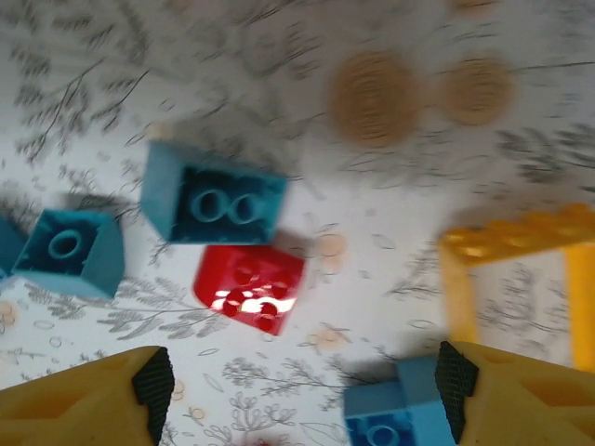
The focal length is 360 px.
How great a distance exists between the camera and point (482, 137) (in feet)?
0.49

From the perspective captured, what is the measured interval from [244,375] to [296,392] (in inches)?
1.11

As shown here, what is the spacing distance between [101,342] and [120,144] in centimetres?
10.6

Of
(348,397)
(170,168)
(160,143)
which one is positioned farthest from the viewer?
(348,397)

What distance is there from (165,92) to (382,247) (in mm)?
118

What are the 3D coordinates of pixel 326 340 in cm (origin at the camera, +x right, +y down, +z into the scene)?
(1.3, 5.8, 18.0)

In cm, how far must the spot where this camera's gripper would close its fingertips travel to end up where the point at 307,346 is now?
9.2

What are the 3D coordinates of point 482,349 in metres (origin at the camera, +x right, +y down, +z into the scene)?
(0.042, 0.029, 0.083)

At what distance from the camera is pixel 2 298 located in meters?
0.19

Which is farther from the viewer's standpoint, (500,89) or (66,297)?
(66,297)

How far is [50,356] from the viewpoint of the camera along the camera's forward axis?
197 mm

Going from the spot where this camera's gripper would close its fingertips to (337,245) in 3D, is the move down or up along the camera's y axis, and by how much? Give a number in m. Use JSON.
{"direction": "up", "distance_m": 0.025}

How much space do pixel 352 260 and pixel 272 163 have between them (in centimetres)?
5.7

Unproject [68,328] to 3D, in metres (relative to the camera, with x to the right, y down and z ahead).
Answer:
(-0.124, 0.057, 0.192)

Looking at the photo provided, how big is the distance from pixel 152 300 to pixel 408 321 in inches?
5.03

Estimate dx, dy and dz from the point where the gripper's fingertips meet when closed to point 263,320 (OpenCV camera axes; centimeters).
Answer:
(-1.7, 0.6, 6.2)

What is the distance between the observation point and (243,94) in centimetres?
15.5

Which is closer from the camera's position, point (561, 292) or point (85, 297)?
point (561, 292)

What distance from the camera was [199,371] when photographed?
191 millimetres

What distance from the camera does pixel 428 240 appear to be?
0.535 feet

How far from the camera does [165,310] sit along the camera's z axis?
0.18 m

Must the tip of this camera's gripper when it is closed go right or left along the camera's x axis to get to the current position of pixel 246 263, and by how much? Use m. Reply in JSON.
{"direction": "left", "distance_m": 0.024}

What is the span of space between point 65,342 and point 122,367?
151 millimetres

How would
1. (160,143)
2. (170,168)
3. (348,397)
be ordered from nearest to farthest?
(170,168) < (160,143) < (348,397)

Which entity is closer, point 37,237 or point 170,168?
point 170,168

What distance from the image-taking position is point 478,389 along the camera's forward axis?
74 millimetres

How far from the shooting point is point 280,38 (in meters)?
0.15
